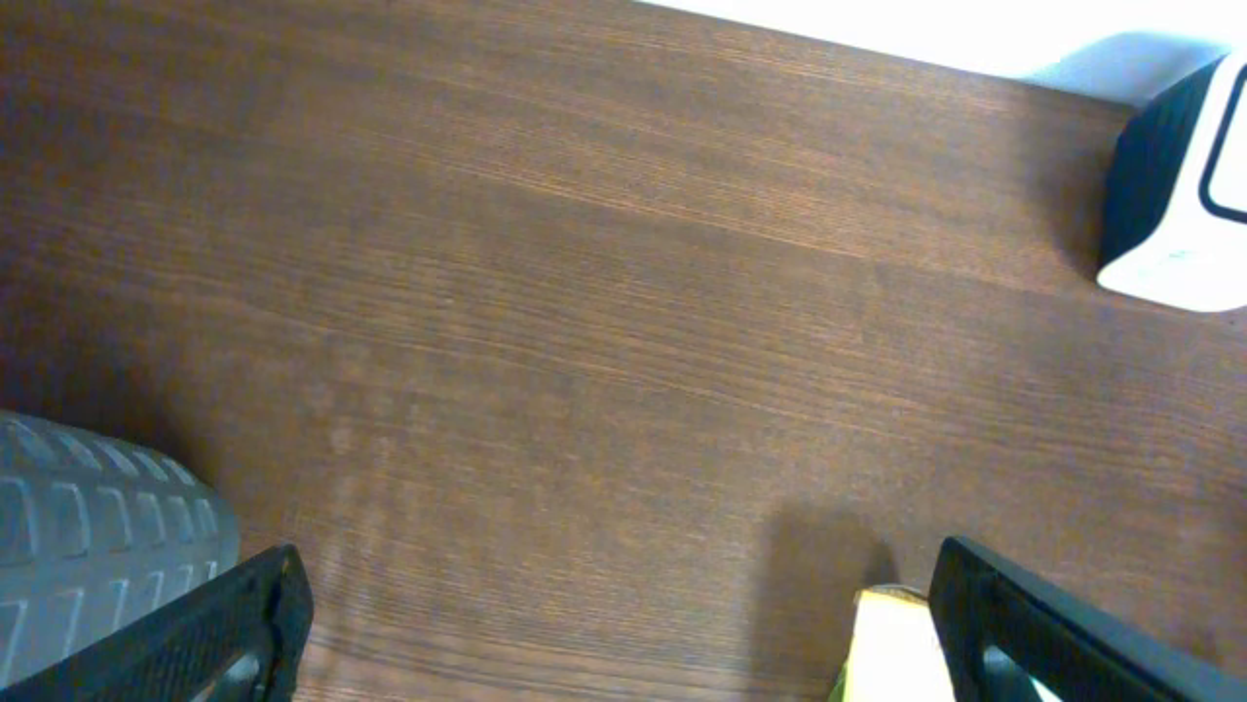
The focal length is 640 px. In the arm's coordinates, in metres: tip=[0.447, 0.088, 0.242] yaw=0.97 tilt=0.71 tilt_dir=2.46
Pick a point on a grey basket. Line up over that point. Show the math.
Grey basket: pixel (119, 529)
Where the gripper would land: (589, 529)
Error right in the image ~ -0.172 m
Error up in the image ~ 0.001 m
Image right, in the arm's axes = (cos(yaw), sin(yaw)) = (cos(0.97), sin(0.97)) = (0.565, 0.825)
Image up, in the arm's axes = (-sin(yaw), cos(yaw)) = (-0.825, 0.565)
Move = error right * image right + error up * image up = -0.172 * (0.565, 0.825) + 0.001 * (-0.825, 0.565) = (-0.098, -0.141) m
Goal = tip + move = (0.447, 0.088) + (-0.098, -0.141) = (0.349, -0.053) m
Length of the move = sqrt((-0.098)**2 + (-0.141)**2) = 0.172 m
Lined up before the move (within 0.02 m)? 0.172 >= 0.02, so no
